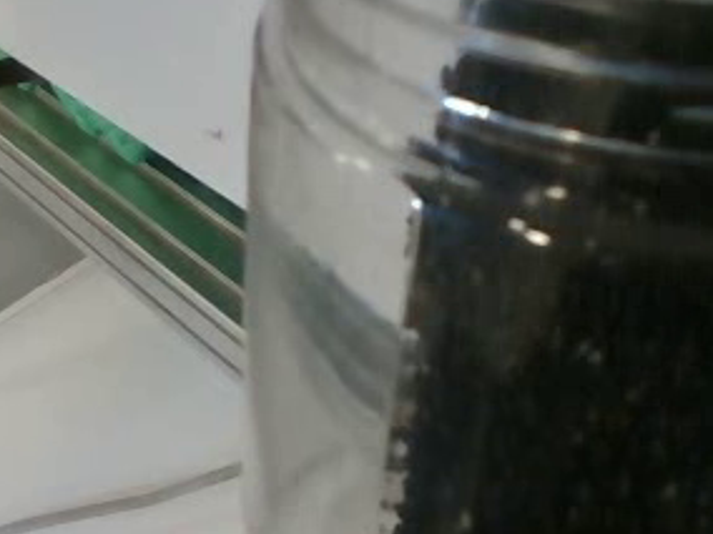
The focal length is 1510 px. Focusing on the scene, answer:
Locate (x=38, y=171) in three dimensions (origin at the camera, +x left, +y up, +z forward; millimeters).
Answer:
(204, 62, 970)

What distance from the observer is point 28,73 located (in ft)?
2.795

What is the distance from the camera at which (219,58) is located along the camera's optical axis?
1.936 feet

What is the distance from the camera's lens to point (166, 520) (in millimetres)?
799

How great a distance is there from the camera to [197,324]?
0.853 metres

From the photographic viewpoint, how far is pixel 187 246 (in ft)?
2.823

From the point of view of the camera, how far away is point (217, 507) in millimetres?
797

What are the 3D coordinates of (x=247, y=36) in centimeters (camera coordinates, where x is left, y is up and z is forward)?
(4.0, 8.4, 55.7)

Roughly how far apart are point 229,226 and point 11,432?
0.588 ft

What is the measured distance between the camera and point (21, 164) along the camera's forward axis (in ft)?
3.249

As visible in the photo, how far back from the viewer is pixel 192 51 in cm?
61.1

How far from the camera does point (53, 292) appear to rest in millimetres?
975

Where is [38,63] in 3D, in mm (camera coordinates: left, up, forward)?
(166, 107, 794)
